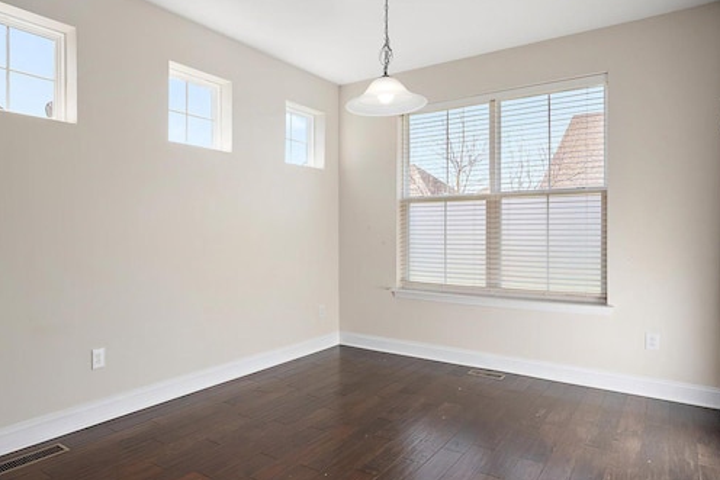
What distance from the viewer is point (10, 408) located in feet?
8.49

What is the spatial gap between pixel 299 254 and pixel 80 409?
7.60ft

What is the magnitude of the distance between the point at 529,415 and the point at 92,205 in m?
3.20

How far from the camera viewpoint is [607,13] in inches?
139

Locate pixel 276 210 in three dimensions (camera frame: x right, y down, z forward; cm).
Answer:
(-79, -27, 440)

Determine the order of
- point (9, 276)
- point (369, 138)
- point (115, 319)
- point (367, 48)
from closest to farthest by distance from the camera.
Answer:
1. point (9, 276)
2. point (115, 319)
3. point (367, 48)
4. point (369, 138)

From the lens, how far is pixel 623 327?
3.71m

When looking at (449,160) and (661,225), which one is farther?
(449,160)

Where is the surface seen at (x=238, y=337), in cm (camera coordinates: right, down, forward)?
(-104, 83, 401)

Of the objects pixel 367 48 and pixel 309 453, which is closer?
pixel 309 453

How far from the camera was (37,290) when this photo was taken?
107 inches

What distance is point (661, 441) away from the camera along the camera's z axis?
112 inches

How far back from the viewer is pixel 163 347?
341 cm

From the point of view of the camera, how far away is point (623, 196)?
370 cm

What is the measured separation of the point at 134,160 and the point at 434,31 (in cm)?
251

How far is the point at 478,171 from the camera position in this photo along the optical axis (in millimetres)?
4402

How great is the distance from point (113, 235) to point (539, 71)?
3576mm

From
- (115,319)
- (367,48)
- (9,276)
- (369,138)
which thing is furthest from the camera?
(369,138)

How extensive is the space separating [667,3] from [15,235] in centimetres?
448

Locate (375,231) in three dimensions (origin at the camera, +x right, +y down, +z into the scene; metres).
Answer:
(0.16, -0.09, 4.99)

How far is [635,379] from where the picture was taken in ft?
12.0

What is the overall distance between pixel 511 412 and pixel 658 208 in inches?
73.2
